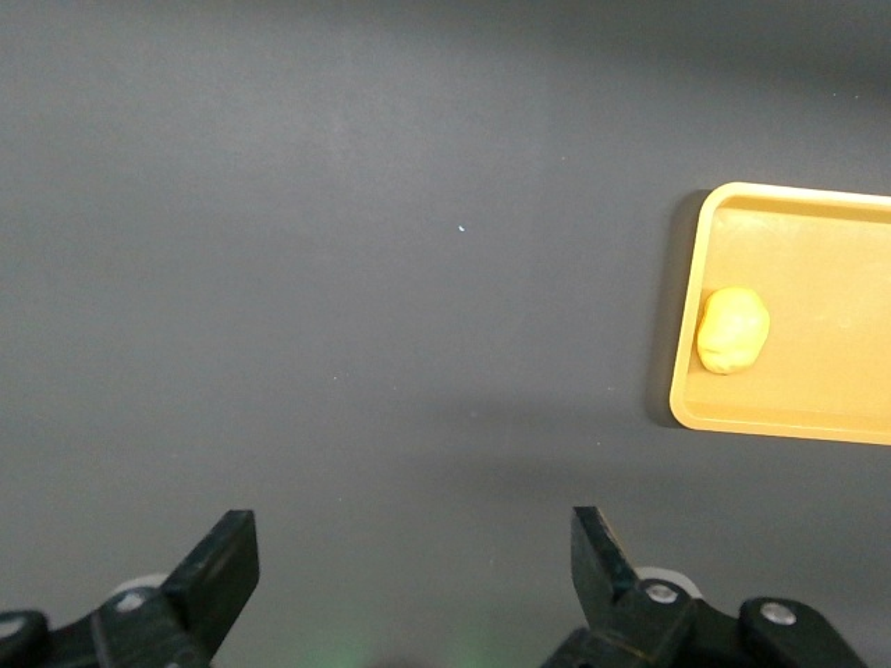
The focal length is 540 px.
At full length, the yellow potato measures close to 0.09 m.
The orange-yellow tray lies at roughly 0.58 m from the camera.
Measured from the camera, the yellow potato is 0.54 m away.
